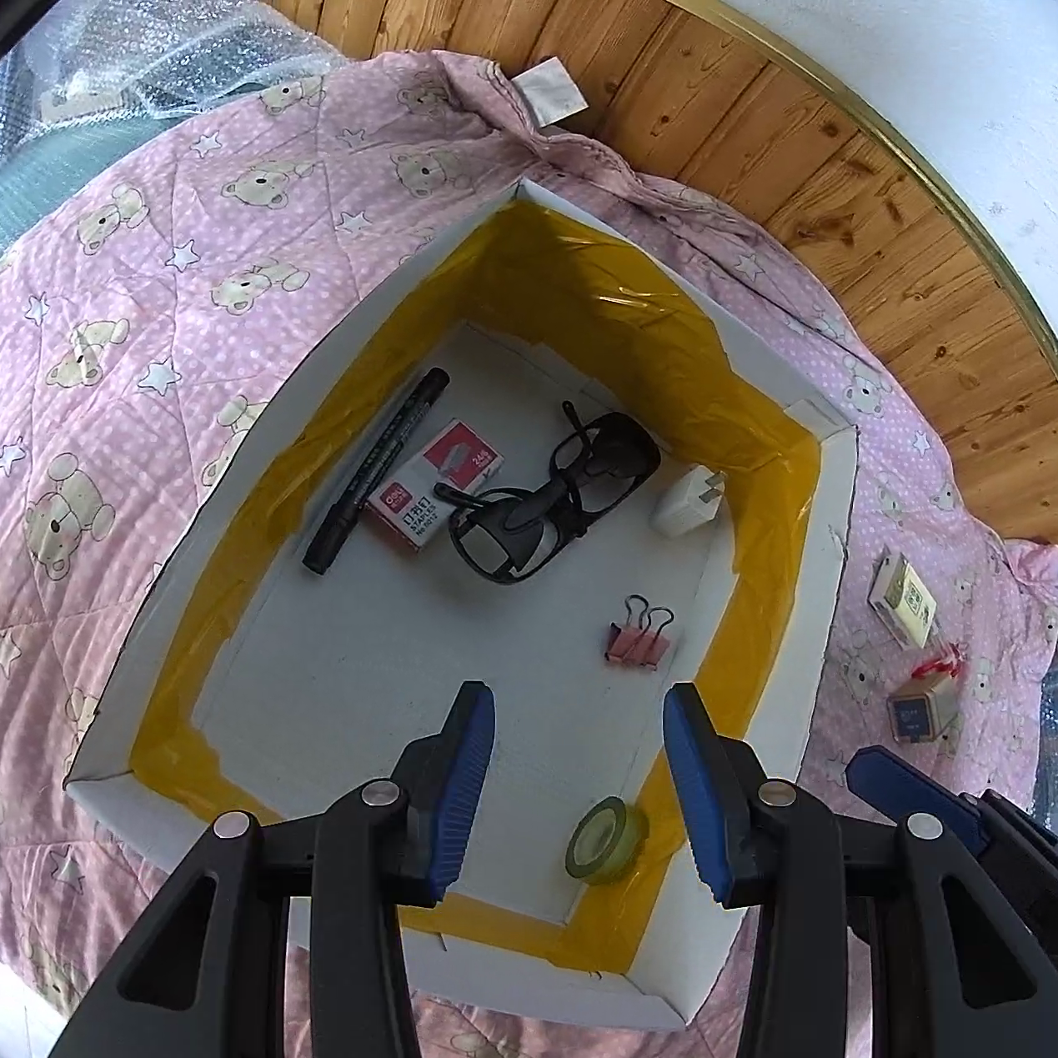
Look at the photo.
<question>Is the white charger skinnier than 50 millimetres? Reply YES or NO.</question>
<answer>YES.</answer>
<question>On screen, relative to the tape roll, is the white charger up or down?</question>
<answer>Up.</answer>
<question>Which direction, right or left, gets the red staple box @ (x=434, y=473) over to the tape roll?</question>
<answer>Right.</answer>
